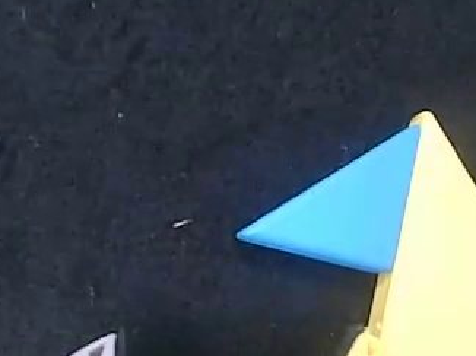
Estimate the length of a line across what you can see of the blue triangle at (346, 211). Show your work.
True span ≈ 2.4 cm
Edge pixels: (325, 178), (383, 271)
Span in pixels = √((383 − 325)² + (271 − 178)²) = 110 px
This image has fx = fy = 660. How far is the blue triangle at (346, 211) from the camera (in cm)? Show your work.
Depth = focal length × true span / span in pixels = 660 × 2.4 / 110 = 14.4 cm
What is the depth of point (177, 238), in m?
0.145
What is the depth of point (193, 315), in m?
0.144
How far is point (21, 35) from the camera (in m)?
0.143
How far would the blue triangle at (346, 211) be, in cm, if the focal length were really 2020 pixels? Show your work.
Depth = focal length × true span / span in pixels = 2020 × 2.4 / 110 = 44.1 cm
